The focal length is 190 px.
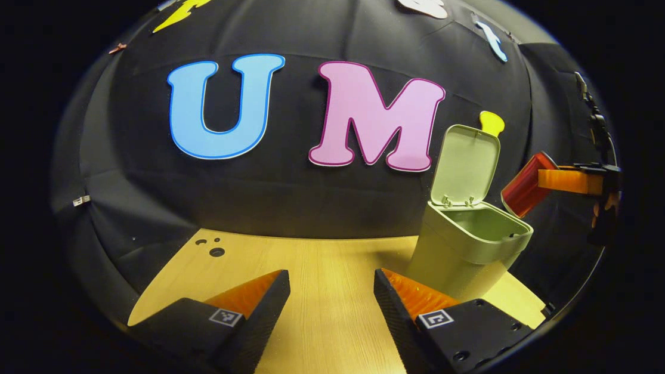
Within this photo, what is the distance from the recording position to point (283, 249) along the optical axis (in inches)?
22.59

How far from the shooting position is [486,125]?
1.508ft

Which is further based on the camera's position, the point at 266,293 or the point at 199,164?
the point at 199,164

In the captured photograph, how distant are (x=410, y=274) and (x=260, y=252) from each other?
0.446 m

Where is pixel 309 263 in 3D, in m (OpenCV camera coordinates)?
(-0.068, 0.255, 0.518)

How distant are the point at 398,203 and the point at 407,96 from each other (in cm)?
35.5

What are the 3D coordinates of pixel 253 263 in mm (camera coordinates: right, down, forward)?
(-231, 256, 485)

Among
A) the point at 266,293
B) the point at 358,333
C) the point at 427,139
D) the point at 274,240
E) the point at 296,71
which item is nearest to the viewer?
the point at 266,293

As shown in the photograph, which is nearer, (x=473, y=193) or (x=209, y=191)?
(x=473, y=193)

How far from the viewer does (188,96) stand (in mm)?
331

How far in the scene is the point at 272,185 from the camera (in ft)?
1.624

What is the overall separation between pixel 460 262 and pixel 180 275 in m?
0.665

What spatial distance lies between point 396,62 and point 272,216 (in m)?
0.610

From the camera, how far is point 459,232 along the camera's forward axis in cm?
24.4

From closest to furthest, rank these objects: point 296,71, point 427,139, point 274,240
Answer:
point 296,71 → point 427,139 → point 274,240

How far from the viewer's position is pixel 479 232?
0.378m

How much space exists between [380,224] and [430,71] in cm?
56.6

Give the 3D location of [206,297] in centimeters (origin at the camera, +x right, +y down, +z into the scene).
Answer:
(-31.0, 30.9, 31.5)

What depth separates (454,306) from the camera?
6.6 centimetres

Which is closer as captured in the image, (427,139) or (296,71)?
(296,71)

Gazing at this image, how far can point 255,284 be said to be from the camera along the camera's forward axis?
0.377 ft

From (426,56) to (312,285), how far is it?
774 mm

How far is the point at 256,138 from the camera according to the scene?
0.421 metres
